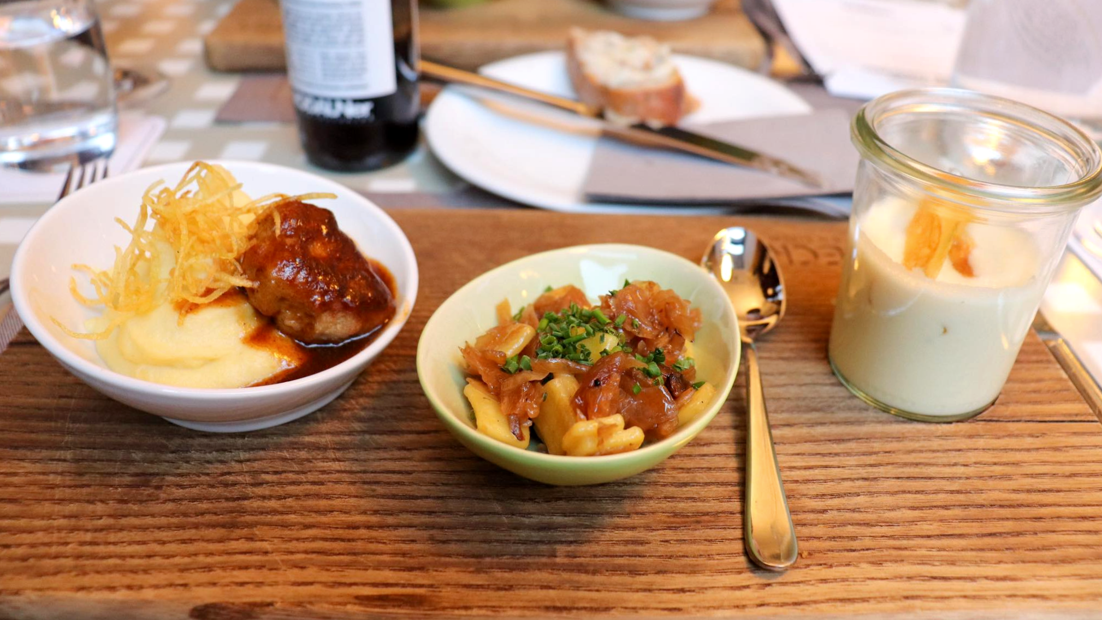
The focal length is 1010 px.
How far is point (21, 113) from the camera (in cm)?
43.7
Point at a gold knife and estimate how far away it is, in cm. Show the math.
Pixel: (633, 130)
Endpoints: (421, 64), (821, 180)
Size in pixels = √((821 - 421)² + (180 - 64)²) = 416 px
Physical size ≈ 19.0 cm
Distance = focal length × physical size / size in pixels = 1010 × 19.0 / 416 = 46.1 cm
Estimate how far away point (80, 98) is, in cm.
44.8
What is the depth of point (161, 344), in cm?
28.6
